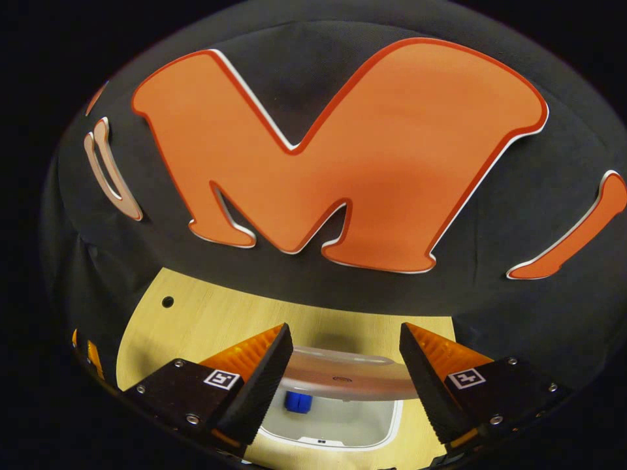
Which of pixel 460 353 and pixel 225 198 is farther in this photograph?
pixel 225 198

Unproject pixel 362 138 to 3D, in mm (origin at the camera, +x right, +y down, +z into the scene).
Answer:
(30, -72, 121)

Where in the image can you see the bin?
(381,434)

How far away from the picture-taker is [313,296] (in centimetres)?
45.8

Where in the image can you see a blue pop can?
(298, 401)

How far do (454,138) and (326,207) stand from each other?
0.122 meters

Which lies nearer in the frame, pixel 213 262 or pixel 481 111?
pixel 481 111

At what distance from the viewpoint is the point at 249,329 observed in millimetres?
529

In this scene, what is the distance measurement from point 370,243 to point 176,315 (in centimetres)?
68.1

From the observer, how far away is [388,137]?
11.6cm

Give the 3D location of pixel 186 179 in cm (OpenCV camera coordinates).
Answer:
(-13.7, -6.6, 18.6)

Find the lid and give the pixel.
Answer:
(342,378)

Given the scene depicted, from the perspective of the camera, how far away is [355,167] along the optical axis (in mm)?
142

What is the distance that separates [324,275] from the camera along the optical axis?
32.3 centimetres

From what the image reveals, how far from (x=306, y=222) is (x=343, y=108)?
12.5 centimetres

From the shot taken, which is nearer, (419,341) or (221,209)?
(419,341)

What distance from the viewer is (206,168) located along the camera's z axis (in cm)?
16.9

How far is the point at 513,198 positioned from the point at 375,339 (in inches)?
20.70

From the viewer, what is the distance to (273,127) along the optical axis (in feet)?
0.419

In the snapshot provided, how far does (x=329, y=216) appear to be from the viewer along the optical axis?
190mm
